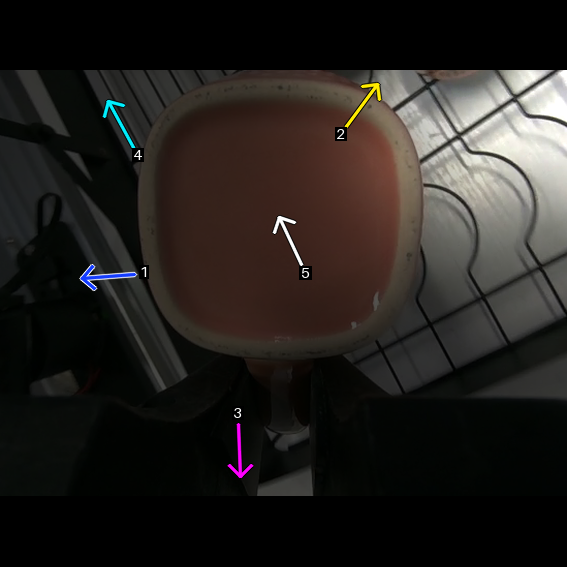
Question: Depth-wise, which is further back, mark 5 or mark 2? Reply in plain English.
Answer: Between mark 5 and mark 2, the one lying at greater depth is mark 2.

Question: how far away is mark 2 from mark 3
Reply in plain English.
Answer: The 3D distance between mark 3 and mark 2 comes to 26.8 cm.

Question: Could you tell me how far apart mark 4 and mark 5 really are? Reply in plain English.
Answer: The distance separating mark 4 and mark 5 is roughly 33.2 cm.

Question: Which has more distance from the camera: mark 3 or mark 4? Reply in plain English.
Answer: From the camera's viewpoint, the farther of mark 4 and mark 3 is mark 4.

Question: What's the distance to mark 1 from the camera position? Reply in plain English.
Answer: The depth of mark 1 is 37.3 cm.

